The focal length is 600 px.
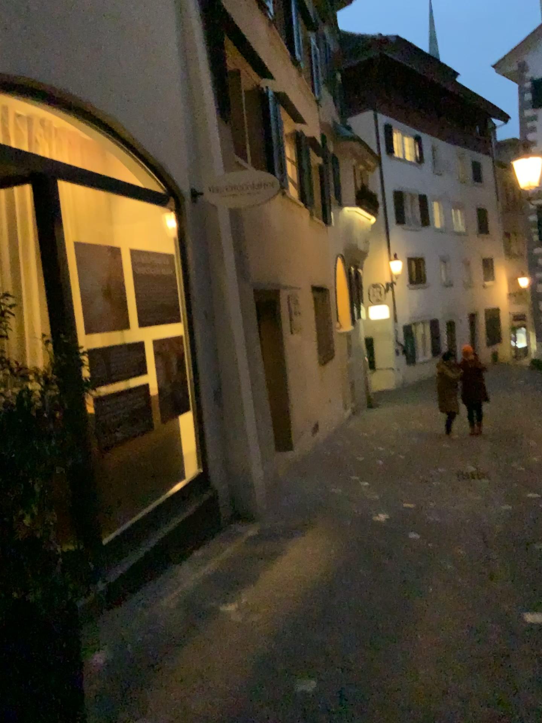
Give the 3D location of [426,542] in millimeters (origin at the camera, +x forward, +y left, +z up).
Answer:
(4332, -1126, -1357)

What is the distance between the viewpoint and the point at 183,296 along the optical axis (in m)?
4.56

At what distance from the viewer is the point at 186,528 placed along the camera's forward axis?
4.37 metres

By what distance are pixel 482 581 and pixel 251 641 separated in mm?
1536

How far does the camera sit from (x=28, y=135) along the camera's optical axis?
2.97m

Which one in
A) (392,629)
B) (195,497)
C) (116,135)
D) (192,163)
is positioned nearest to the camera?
(392,629)

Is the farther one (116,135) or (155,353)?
(155,353)

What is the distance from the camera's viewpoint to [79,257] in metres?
3.42

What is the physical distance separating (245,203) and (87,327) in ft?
5.91

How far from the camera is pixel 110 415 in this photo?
3.53 m

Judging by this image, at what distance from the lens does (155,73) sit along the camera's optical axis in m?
4.28

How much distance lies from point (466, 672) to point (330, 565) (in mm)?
1387

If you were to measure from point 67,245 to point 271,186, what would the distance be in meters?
1.94

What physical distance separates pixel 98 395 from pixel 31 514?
1834 millimetres

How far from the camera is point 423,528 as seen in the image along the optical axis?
15.3 ft

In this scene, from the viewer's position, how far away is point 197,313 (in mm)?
4746

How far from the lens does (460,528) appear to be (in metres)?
4.64

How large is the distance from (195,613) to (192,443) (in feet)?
5.09

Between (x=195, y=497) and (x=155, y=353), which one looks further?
(x=195, y=497)

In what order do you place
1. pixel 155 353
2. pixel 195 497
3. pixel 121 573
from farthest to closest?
1. pixel 195 497
2. pixel 155 353
3. pixel 121 573

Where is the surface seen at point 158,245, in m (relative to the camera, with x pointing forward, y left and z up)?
(4.59, 0.85, 0.82)

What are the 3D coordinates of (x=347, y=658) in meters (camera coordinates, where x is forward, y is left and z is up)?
(2.70, -0.35, -1.37)
